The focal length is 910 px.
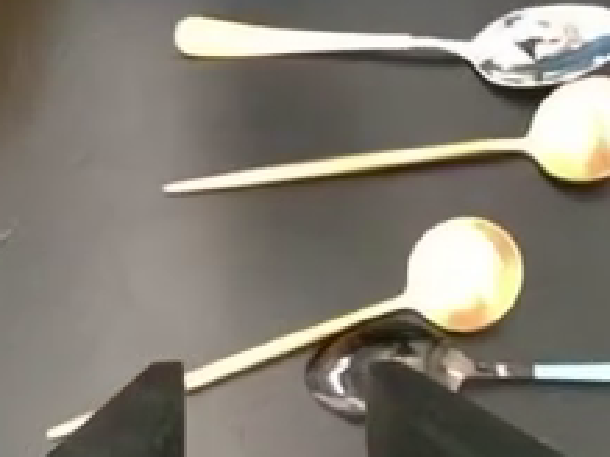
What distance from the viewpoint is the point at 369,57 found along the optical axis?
366 millimetres

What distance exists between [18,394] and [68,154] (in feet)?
0.32

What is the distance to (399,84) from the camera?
0.36 m

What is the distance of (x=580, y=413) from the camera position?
311mm

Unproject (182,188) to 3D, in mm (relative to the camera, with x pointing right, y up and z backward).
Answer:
(-48, 16, -349)

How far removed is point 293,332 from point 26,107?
0.15 meters

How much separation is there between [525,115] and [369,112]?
0.06 m

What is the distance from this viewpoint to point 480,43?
0.36m

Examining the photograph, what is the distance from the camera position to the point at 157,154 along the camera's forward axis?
0.36 meters

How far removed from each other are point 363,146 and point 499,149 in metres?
0.05

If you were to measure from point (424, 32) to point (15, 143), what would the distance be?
0.17m

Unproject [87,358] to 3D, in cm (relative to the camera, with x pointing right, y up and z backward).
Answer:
(-8.1, -4.8, -32.7)

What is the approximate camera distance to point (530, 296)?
1.070ft

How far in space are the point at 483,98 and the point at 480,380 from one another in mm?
109

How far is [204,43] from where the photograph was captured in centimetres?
37.3

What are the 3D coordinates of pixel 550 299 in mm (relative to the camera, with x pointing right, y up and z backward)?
(84, -25, -325)

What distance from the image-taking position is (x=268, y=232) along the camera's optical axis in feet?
1.12

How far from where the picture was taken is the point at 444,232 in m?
0.32
